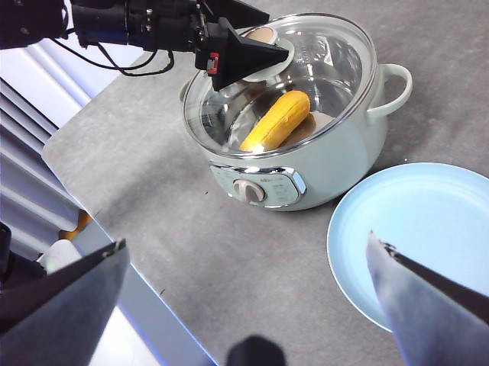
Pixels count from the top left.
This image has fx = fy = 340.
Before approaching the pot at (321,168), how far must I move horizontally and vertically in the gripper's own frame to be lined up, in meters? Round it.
Right 0.08 m / down 0.05 m.

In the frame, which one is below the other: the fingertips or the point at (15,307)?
The point at (15,307).

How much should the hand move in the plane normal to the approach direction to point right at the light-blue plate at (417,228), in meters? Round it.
Right 0.19 m / down 0.12 m.

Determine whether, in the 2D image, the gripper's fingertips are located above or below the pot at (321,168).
Below.

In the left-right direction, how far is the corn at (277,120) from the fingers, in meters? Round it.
Right 0.04 m.

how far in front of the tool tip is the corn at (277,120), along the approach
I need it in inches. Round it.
~13 in.

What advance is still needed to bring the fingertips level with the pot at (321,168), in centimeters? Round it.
~25 cm.

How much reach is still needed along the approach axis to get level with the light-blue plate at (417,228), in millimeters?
~230 mm.

